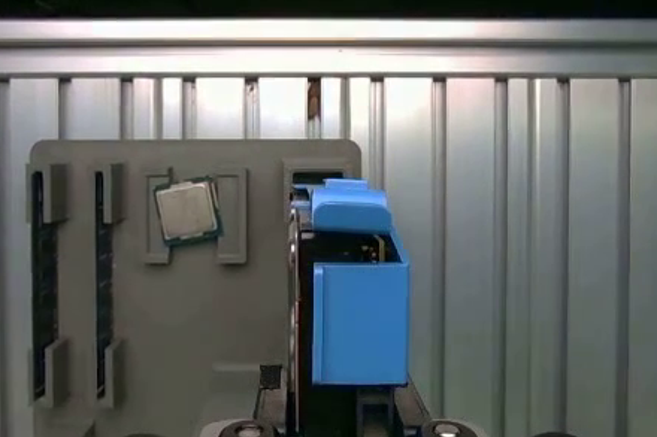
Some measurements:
Question: Between the small square chip near (185, 205) and the grey parts holder near (153, 331), how far is it? I need it in m. Leave out the unit.
Answer: 0.085

Question: Please work out how wide the small square chip is. I need it in m. Leave out the unit.
Answer: 0.035

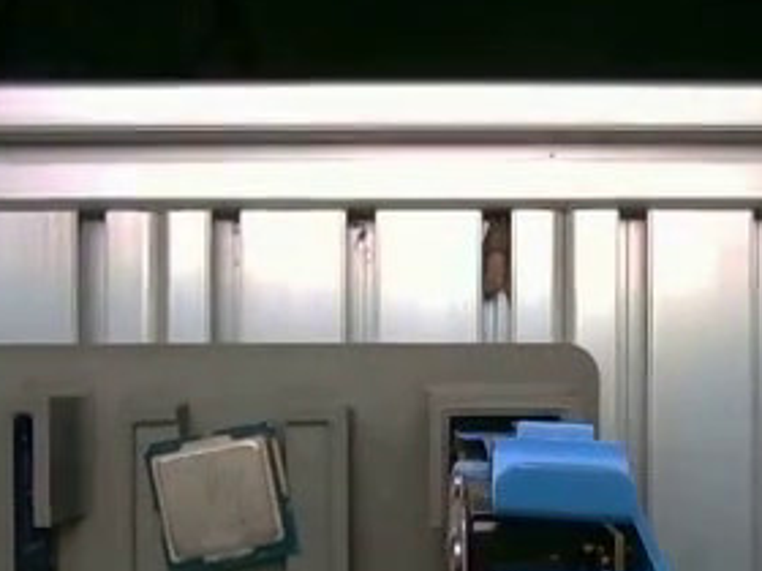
Question: Please work out how wide the processor chip is. I need it in m. Leave out the unit.
Answer: 0.036

